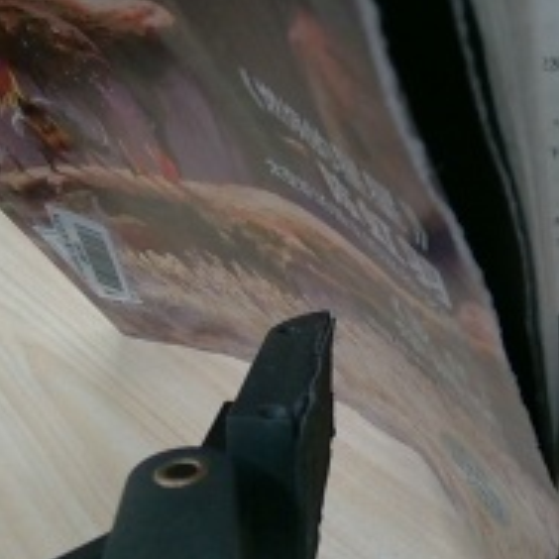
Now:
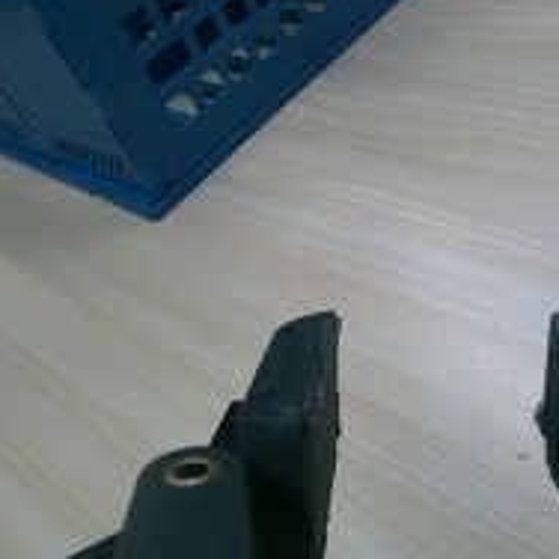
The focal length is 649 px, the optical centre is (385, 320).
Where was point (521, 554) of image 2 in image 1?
out of view
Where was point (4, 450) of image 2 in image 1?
[122, 397]
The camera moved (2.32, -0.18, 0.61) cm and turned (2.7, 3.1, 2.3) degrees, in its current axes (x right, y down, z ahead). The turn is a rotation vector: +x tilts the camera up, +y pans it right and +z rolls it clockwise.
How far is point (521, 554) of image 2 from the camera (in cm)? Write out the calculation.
In image 1: out of view, so can't triangulate
Depth ~ 15.2 cm
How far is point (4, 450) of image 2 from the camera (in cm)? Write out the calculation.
In image 1: (122, 397)
Lens distortion: small
With the camera's turn undone = (122, 397) rotated by (-2.7, -3.1, -2.3) degrees = (82, 442)
Shift in x = 82 - 4 = 78 px
Pixels from centre = 82 - 385 = -303 px
Depth = (focal length * move right - pixels from centre * move ahead) / shift = (649 * 2.32 - (-303) * 0.61) / 78 = (1505.68 - (-184.83)) / 78 = 1690.51 / 78 = 21.7 cm
